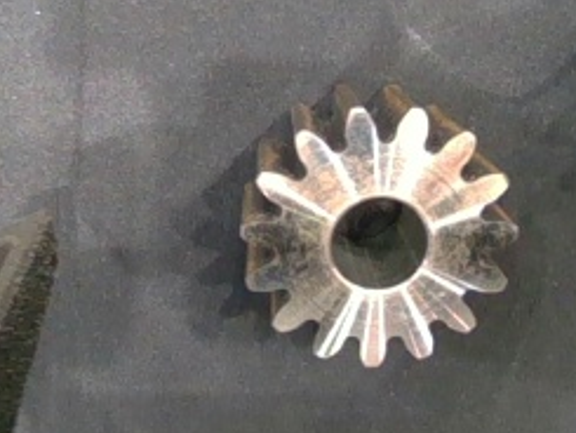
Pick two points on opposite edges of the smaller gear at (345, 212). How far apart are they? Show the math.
Actual size ≈ 3.8 cm
Edge pixels: (259, 160), (474, 291)
Size in pixels = √((474 − 259)² + (291 − 160)²) = 252 px
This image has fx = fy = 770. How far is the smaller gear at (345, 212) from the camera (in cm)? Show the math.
Distance = focal length × actual size ÷ size in pixels = 770 × 3.8 ÷ 252 = 11.6 cm
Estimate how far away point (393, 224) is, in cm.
12.3
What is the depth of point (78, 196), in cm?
13.8
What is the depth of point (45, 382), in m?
0.15
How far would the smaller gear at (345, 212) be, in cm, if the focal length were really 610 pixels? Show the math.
Distance = focal length × actual size ÷ size in pixels = 610 × 3.8 ÷ 252 = 9.2 cm
